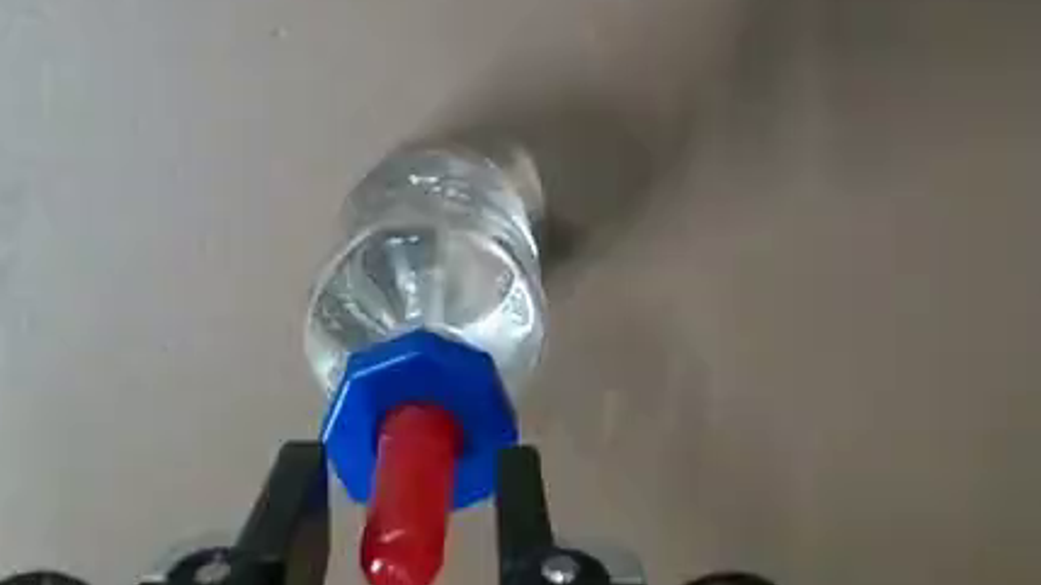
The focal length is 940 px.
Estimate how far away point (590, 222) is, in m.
0.271
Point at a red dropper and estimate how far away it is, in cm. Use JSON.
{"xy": [418, 438], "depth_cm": 16.1}
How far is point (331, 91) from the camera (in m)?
0.258
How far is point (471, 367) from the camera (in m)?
0.169
